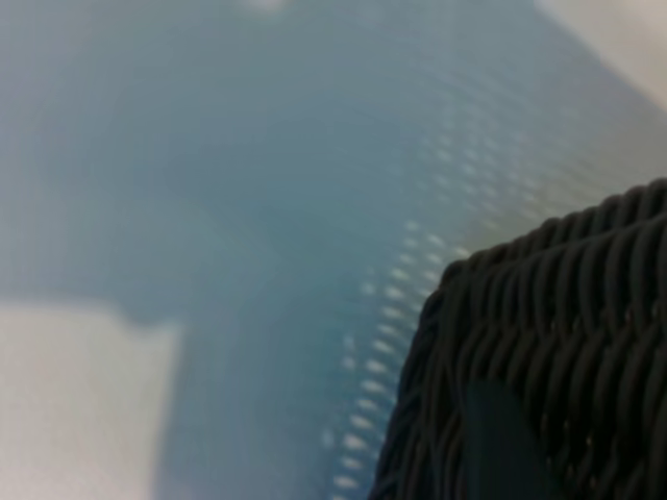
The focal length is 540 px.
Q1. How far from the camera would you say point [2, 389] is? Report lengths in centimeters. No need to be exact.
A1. About 9 cm from the camera.

